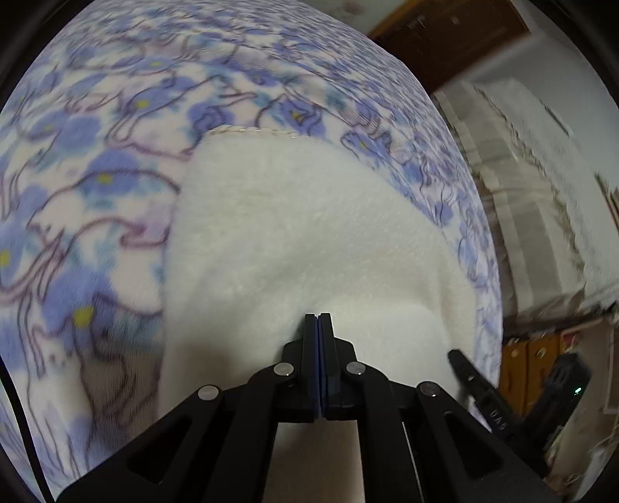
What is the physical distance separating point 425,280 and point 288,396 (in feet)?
0.530

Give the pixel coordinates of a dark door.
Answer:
(444, 35)

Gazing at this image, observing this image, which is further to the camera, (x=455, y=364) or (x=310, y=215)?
(x=455, y=364)

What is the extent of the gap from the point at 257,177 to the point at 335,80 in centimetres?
28.6

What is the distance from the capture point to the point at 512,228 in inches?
28.98

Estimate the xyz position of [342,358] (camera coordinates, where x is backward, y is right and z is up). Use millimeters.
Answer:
(-92, 14, -39)

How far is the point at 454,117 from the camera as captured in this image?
3.406 feet

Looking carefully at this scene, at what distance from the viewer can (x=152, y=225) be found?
0.426 feet

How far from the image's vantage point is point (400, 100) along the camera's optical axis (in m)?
0.429

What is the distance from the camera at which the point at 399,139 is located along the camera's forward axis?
11.59 inches

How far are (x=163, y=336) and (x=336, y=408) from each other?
11.1 cm

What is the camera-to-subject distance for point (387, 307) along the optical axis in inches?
6.46

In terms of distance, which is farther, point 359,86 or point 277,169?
point 359,86

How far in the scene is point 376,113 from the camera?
309 mm

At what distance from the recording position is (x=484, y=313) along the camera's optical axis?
321 millimetres

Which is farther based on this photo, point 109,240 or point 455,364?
point 455,364

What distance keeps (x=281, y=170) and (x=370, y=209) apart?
6.9 cm

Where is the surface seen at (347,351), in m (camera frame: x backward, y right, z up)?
(-0.096, 0.017, -0.038)
